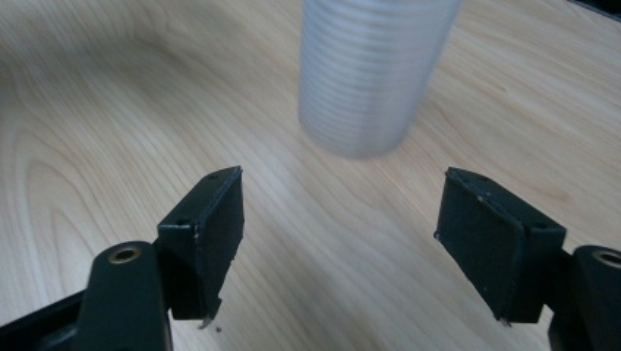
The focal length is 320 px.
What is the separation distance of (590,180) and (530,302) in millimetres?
173

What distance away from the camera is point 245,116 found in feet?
0.673

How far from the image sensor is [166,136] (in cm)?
19.1

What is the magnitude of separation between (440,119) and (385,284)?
124 millimetres

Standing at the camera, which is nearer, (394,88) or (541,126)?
(394,88)

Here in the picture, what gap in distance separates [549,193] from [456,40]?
15.8cm

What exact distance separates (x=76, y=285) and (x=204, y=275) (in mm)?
109

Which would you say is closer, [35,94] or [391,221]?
[391,221]

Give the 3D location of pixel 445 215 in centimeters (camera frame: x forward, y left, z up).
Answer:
(9.7, -4.1, -1.2)

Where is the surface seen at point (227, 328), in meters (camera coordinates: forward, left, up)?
(0.133, 0.034, -0.064)

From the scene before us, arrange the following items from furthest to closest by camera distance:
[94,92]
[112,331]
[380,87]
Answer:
[94,92], [380,87], [112,331]

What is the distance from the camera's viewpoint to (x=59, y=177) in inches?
6.70

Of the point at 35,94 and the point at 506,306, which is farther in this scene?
the point at 35,94

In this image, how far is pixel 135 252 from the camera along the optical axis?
0.220ft

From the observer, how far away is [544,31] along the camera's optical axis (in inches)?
11.52

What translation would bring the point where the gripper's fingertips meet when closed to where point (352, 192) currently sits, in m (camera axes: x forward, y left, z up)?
(0.064, -0.014, -0.003)

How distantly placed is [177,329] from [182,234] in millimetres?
84

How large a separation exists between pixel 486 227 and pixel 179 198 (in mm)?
144

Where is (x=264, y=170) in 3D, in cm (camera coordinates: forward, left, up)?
(18.1, 2.6, 0.3)

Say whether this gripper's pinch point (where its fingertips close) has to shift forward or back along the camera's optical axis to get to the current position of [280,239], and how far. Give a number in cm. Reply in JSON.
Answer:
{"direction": "forward", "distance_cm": 4.5}

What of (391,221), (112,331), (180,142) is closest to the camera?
(112,331)

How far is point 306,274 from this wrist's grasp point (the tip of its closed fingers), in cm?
5.4

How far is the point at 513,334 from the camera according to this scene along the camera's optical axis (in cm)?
13.8

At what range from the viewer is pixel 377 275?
0.492 ft

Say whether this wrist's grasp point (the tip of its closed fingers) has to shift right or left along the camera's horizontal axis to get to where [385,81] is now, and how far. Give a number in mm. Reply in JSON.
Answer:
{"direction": "right", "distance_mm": 25}

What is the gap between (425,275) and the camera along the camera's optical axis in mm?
151

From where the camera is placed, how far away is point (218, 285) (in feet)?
0.260
